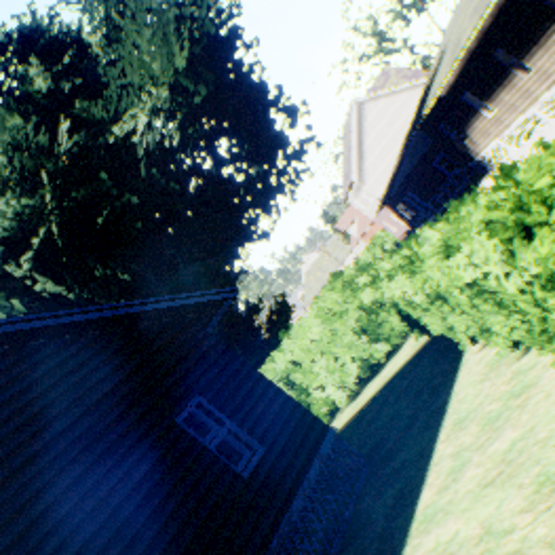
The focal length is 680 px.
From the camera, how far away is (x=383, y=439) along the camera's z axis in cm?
1471

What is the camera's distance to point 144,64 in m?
29.2

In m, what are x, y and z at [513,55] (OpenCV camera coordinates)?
(8.15, -7.78, 28.35)

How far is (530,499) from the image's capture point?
727 centimetres

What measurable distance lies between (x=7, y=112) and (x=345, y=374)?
22529mm

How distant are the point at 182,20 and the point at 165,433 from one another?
23.9 m

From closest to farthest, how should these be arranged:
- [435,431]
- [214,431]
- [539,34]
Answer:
[435,431], [214,431], [539,34]

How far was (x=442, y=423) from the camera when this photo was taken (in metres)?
12.0

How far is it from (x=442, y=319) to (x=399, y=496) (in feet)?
12.7

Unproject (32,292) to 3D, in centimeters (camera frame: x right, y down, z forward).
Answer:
(-1088, 59, 2869)

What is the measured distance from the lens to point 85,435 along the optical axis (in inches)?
389

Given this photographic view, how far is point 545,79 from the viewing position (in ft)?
93.1

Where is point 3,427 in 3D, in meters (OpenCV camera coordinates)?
(-3.97, 2.14, 9.05)

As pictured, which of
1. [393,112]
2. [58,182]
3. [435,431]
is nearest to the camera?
[435,431]

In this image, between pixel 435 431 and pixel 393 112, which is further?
pixel 393 112

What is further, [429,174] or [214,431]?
[429,174]

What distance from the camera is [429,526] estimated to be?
889 centimetres

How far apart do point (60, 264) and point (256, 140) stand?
41.8 ft

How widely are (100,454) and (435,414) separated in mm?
6213

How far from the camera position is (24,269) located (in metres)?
26.6

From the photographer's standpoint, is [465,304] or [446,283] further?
[465,304]

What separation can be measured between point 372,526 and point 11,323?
660cm

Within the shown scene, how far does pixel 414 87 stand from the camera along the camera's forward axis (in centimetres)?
6382
